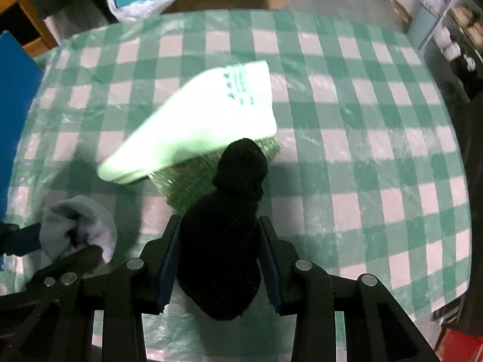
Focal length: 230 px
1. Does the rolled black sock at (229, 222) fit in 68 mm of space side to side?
yes
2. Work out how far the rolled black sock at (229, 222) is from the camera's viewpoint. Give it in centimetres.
9.8 cm
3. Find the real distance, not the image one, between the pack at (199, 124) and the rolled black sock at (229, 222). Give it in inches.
3.9 in
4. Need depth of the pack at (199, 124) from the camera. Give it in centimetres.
17.6 cm
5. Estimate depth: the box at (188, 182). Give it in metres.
0.177 m
